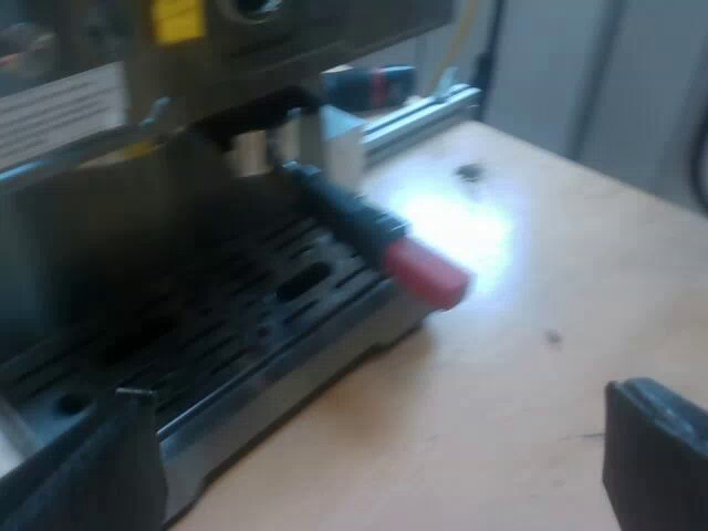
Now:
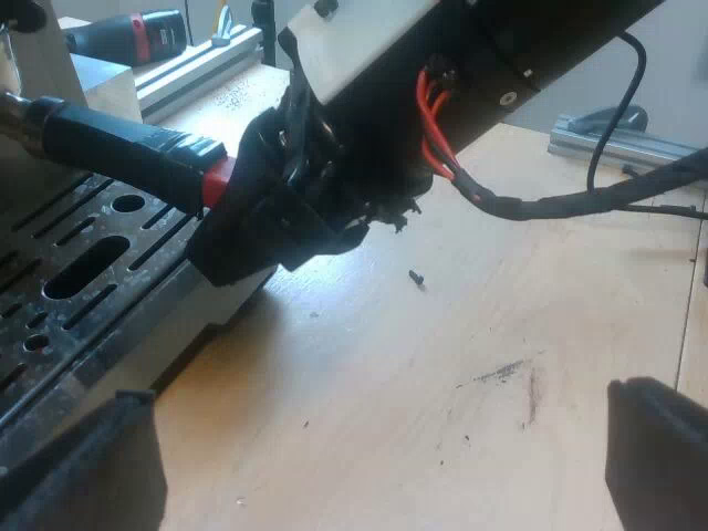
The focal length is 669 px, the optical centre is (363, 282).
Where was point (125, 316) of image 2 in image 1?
[321, 324]
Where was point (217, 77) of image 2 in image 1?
[429, 129]
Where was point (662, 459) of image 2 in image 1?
on the gripper
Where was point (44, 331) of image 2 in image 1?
[267, 324]
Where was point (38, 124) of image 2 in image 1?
[297, 187]
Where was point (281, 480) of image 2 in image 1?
[405, 471]
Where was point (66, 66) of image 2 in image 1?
[317, 130]
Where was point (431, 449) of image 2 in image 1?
[527, 481]
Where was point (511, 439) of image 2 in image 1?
[597, 492]
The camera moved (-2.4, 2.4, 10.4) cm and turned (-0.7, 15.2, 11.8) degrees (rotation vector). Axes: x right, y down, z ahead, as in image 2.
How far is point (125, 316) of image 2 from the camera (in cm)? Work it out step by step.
In image 1: (321, 324)
Lens distortion: small
With the camera's turn undone = (321, 324) rotated by (0.7, -15.2, -11.8) degrees = (146, 345)
Disparity in y = 345 - 316 = 29 px
Pixels from centre = 345 - 282 = 63 px
Depth = (focal length × move down - pixels from centre × move ahead) / disparity = (669 × 2.4 - 63 × 10.4) / 29 = (1605.6 - 655.2) / 29 = 950.4 / 29 = 32.8 cm
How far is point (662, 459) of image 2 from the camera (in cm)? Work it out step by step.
In image 1: it moves with the camera, so can't triangulate
Depth ≈ 10.0 cm
